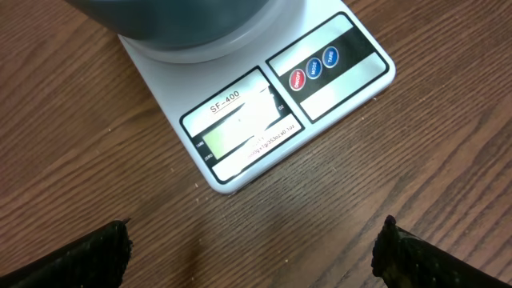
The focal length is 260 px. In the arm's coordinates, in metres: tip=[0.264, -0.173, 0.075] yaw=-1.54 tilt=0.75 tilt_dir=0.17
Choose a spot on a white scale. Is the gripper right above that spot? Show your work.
White scale: at (301, 65)
Where the gripper would land: (270, 229)
Gap right in the picture ~ 0.023 m
Gap up in the picture ~ 0.110 m
Picture right, in the arm's axes = (cos(yaw), sin(yaw)) = (cos(-1.54), sin(-1.54)) = (0.031, -1.000)
Picture up, in the arm's axes = (-sin(yaw), cos(yaw)) = (1.000, 0.031)
Move = gap right * picture right + gap up * picture up = 0.023 * (0.031, -1.000) + 0.110 * (1.000, 0.031) = (0.111, -0.020) m
New position = tip + move = (0.264, -0.173) + (0.111, -0.020) = (0.375, -0.193) m
Distance to move = sqrt(0.111**2 + (-0.020)**2) = 0.113 m
Lined up (within 0.02 m)? 0.113 >= 0.02, so no
